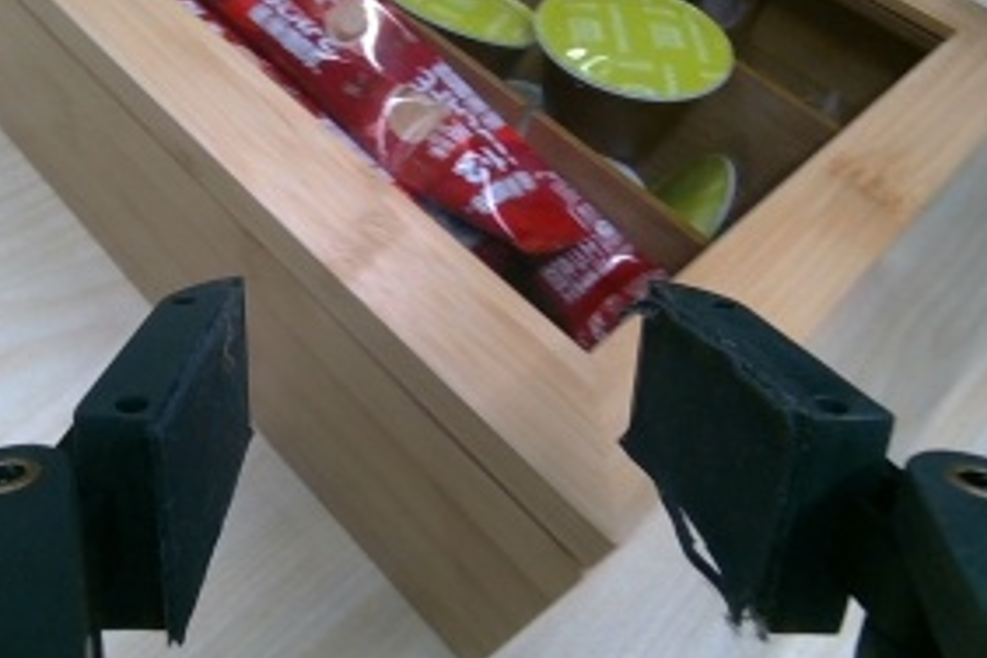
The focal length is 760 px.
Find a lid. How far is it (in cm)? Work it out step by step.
Pixel: (624, 36)
Opposite edges: (536, 16), (733, 66)
Span in pixels = sqrt((733 - 536)^2 + (66 - 16)^2) = 203 px
Physical span: about 5.4 cm
Depth = focal length * physical span / span in pixels = 760 * 5.4 / 203 = 20.2 cm
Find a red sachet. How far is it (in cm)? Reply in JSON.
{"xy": [491, 183], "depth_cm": 16.8}
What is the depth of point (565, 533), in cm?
11.9
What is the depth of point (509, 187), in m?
0.169
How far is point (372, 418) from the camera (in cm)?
15.0
